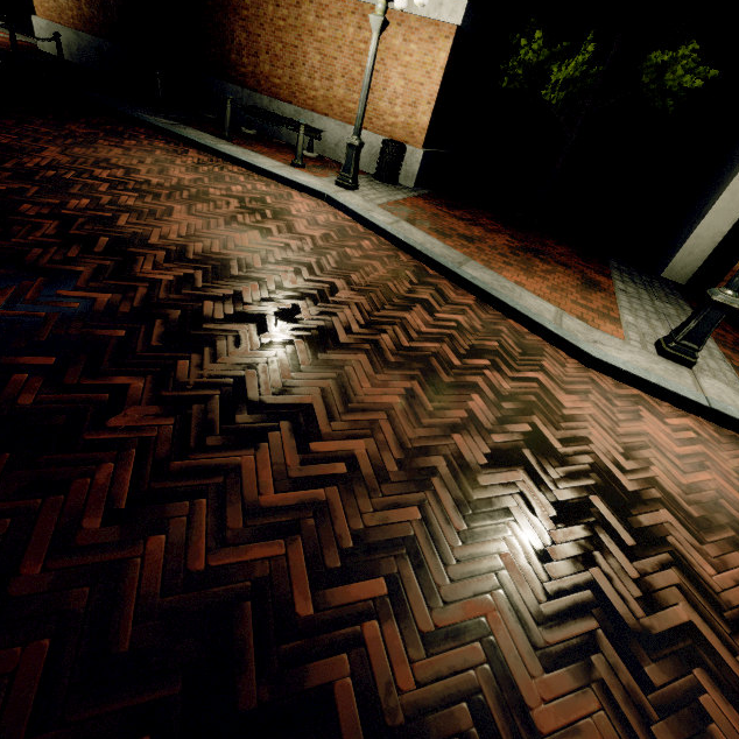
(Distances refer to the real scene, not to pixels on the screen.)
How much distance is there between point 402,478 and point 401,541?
1.33 ft

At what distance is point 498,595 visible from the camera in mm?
1882

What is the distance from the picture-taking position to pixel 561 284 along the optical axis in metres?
5.98

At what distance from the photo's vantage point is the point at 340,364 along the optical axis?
3.07 metres

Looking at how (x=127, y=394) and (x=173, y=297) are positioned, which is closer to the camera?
(x=127, y=394)

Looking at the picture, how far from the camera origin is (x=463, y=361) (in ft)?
11.8

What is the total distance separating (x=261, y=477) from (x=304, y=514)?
0.32 m

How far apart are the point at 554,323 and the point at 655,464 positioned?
6.58ft

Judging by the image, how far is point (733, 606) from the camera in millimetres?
2174

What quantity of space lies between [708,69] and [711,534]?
9.00 meters

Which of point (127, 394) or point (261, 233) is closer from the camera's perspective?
point (127, 394)

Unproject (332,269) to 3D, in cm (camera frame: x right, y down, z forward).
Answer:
(-45, -121, 453)

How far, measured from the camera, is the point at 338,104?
9.33m

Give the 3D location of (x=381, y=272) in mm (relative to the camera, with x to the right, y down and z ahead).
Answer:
(161, -1269, 4855)

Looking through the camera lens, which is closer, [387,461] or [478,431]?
[387,461]

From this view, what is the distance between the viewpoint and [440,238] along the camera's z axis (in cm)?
639

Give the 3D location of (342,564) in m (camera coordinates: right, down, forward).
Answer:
(-0.13, 0.95, 1.81)

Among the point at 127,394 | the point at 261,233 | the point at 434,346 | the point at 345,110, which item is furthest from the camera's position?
the point at 345,110

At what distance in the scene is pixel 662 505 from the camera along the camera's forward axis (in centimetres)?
270

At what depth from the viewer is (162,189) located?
5.28m

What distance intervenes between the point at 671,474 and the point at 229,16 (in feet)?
43.8

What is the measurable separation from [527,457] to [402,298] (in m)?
2.33

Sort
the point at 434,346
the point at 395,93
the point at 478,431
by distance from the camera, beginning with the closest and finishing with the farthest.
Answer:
the point at 478,431, the point at 434,346, the point at 395,93
